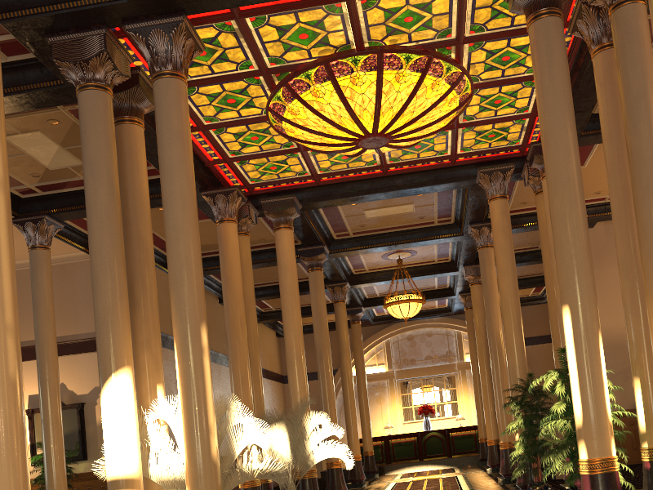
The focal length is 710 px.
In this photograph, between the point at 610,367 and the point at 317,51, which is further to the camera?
the point at 610,367

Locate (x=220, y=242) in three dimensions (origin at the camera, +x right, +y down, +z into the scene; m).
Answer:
(-1.81, -0.01, 12.64)

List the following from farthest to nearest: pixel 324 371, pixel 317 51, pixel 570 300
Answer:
pixel 324 371, pixel 317 51, pixel 570 300

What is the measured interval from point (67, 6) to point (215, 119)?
332 cm

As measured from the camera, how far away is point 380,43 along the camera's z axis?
9429mm

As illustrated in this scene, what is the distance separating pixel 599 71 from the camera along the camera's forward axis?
8261mm

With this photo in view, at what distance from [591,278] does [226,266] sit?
23.3ft

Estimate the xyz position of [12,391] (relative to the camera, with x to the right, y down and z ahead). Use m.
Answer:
(-1.70, 0.80, 3.91)

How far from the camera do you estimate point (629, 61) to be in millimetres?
7314

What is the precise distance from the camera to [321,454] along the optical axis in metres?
11.9

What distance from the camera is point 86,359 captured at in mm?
16298

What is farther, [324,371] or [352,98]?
[324,371]

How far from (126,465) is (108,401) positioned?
0.68 metres

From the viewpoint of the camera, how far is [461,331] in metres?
28.3

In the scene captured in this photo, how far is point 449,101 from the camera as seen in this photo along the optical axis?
10.4m

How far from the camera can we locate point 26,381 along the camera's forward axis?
16397 mm

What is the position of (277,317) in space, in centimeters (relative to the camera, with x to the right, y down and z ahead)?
(-169, 253, 2518)

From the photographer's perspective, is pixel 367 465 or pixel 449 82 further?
pixel 367 465

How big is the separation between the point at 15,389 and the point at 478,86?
27.2 feet

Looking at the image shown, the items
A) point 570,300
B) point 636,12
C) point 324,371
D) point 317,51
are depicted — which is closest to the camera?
point 570,300

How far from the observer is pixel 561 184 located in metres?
7.09

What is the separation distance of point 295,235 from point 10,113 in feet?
24.7

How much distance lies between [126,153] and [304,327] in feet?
67.1
